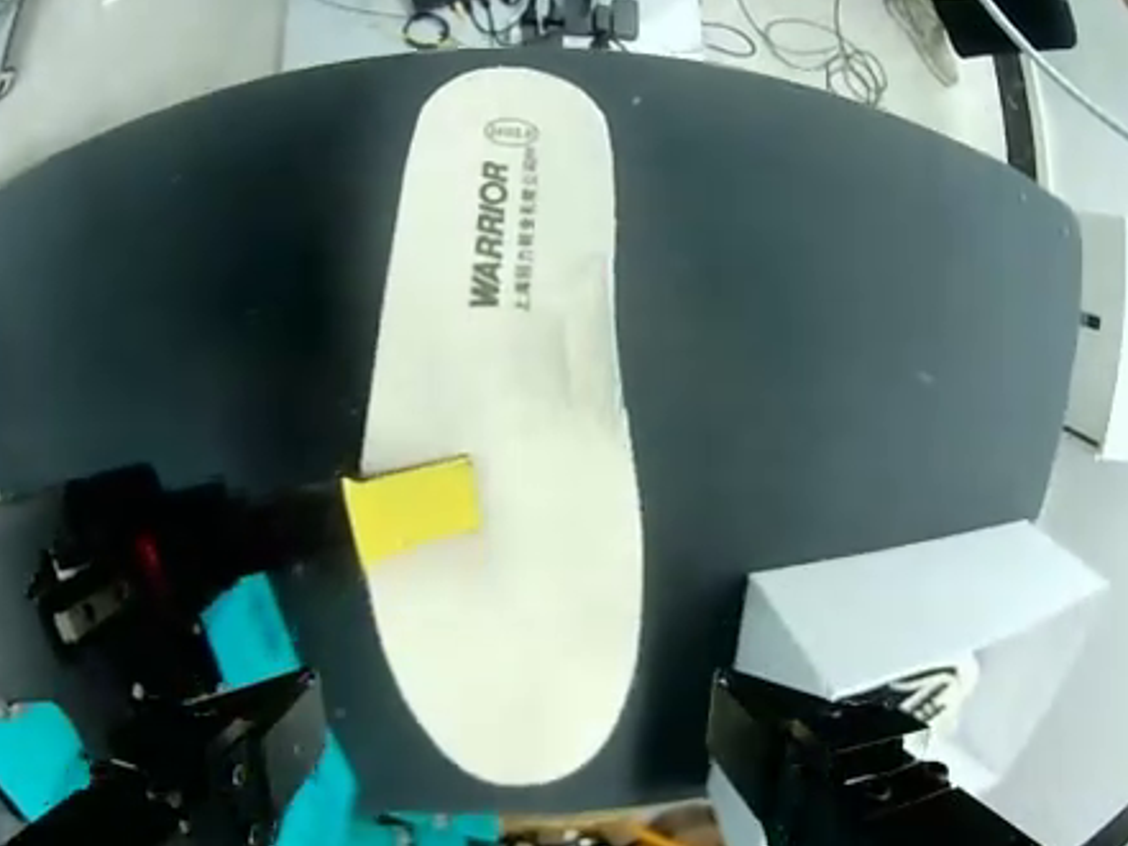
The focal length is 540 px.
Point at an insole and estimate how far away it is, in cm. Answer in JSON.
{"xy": [507, 619], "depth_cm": 16.1}
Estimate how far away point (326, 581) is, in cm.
38.9
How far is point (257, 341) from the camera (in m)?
0.31
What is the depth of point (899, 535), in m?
0.39
